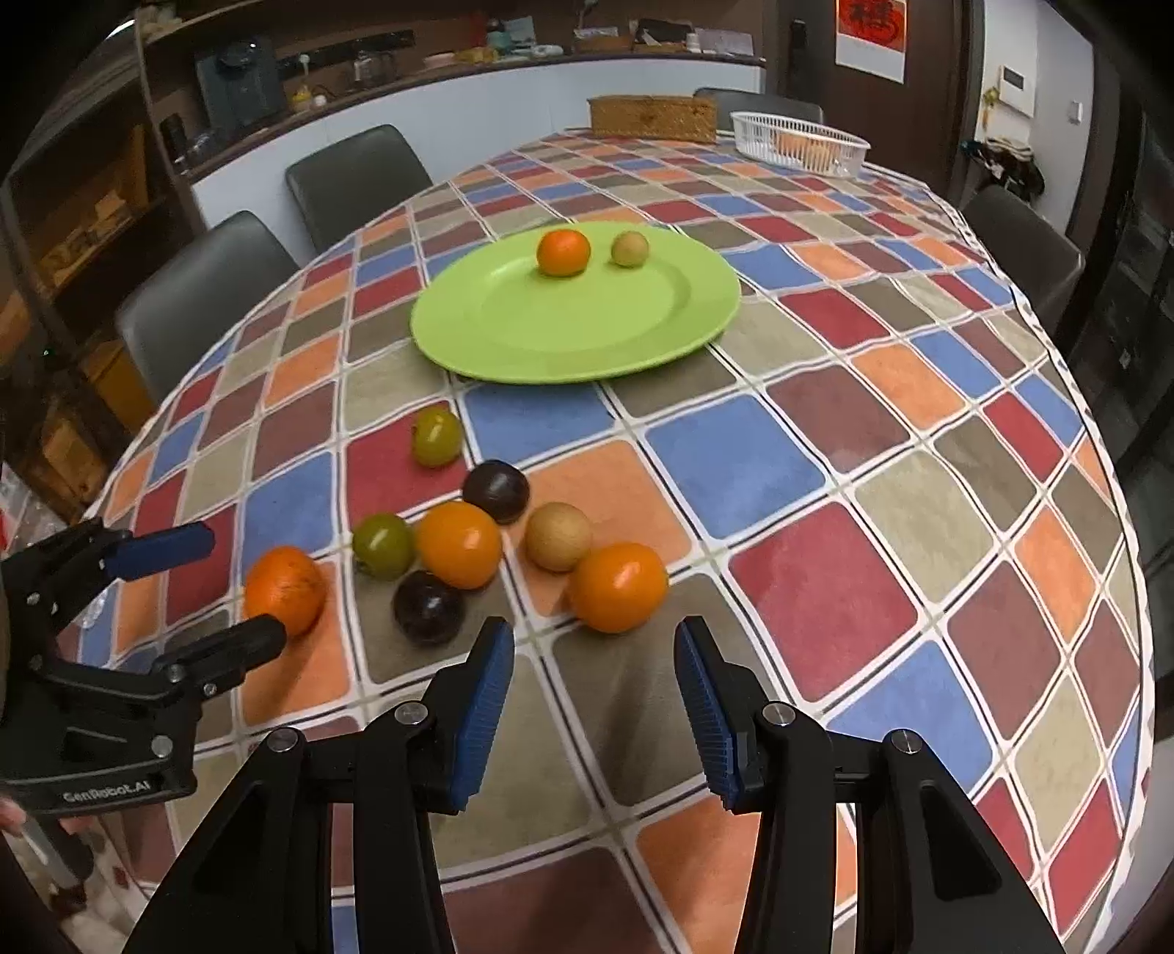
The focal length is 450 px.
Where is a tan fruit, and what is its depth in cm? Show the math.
Position in the image: (558, 536)
Edges: (543, 571), (572, 505)
Span in the image = √((572 - 543)² + (571 - 505)²) = 72 px
True span ≈ 2.7 cm
Depth = focal length × true span / span in the image = 450 × 2.7 / 72 = 16.9 cm
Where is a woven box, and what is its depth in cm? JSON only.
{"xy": [651, 118], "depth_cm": 64.9}
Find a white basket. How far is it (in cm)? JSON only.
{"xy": [800, 144], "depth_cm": 51.0}
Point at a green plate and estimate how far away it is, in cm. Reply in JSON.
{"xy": [514, 346], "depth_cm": 26.1}
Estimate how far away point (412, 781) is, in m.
0.065
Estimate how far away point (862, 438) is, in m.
0.209
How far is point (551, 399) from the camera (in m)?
0.238
